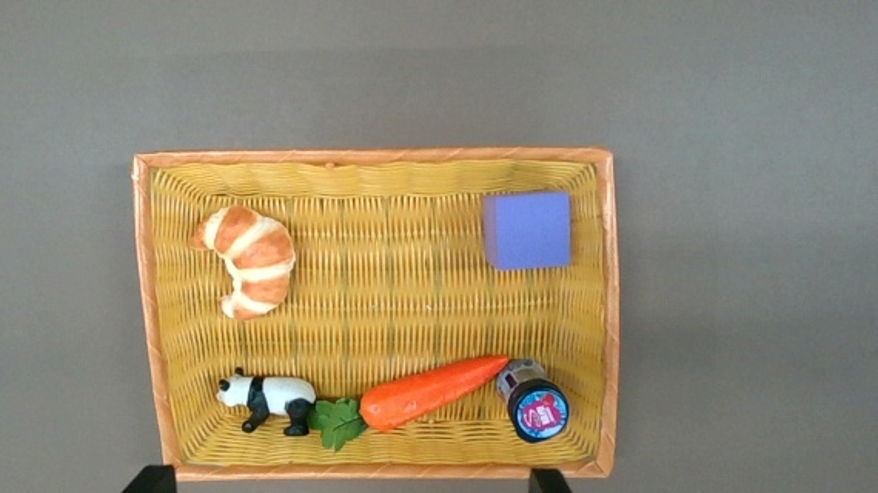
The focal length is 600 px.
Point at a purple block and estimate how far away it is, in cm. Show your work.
Location: (527, 225)
Edges: (526, 194), (528, 268)
Size in pixels = sqrt((528 - 526)^2 + (268 - 194)^2) = 74 px
Physical size ≈ 6.1 cm
Depth = focal length * physical size / size in pixels = 600 * 6.1 / 74 = 49.5 cm
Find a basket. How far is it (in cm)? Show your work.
Location: (396, 295)
Edges: (145, 315), (616, 311)
Size in pixels = sqrt((616 - 145)^2 + (315 - 311)^2) = 471 px
Physical size ≈ 39.5 cm
Depth = focal length * physical size / size in pixels = 600 * 39.5 / 471 = 50.3 cm
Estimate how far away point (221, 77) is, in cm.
53.8
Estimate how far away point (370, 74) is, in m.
0.538
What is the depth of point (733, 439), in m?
0.584
